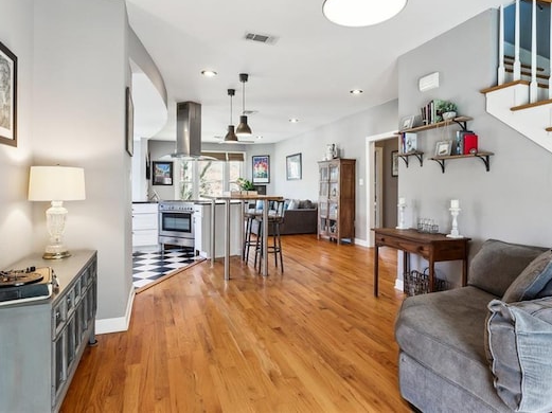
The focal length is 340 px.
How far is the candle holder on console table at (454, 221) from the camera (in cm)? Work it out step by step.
Edges: (456, 208), (454, 238)
Physical size ≈ 27.3 cm
Size in pixels = √((456 − 454)² + (238 − 208)²) = 30 px
Distance = focal length × physical size ÷ size in pixels = 340 × 27.3 ÷ 30 = 309.4 cm
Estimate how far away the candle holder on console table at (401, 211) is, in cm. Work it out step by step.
Edges: (402, 197), (400, 229)
Physical size ≈ 34.8 cm
Size in pixels = √((402 − 400)² + (229 − 197)²) = 32 px
Distance = focal length × physical size ÷ size in pixels = 340 × 34.8 ÷ 32 = 369.7 cm
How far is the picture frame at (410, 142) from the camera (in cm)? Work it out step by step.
Edges: (409, 132), (409, 152)
Physical size ≈ 21.1 cm
Size in pixels = 152 − 132 = 20 px
Distance = focal length × physical size ÷ size in pixels = 340 × 21.1 ÷ 20 = 358.7 cm
